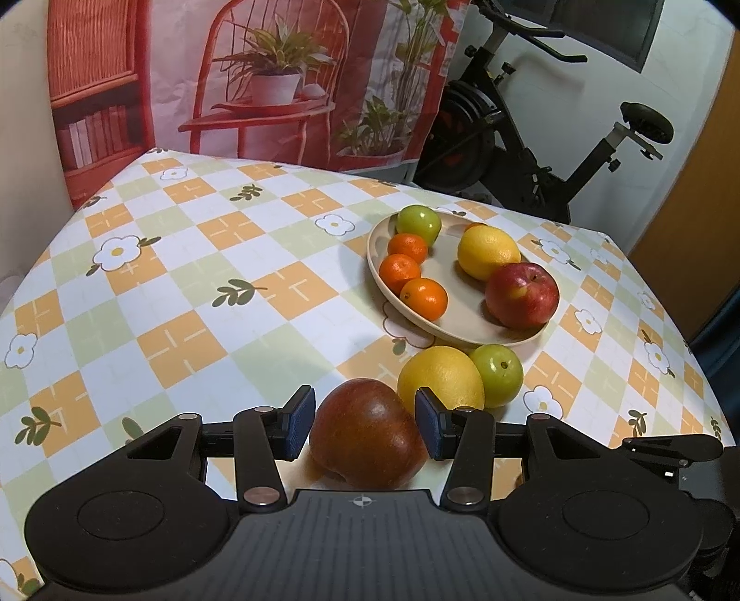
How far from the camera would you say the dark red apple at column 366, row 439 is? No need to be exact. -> 16 centimeters
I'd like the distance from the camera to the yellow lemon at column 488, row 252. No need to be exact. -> 32 centimeters
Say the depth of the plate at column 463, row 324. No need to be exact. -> 31 centimeters
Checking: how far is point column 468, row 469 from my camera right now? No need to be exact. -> 7 centimeters
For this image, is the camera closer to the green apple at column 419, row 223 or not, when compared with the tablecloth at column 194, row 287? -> no
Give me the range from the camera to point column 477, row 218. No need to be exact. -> 46 centimeters
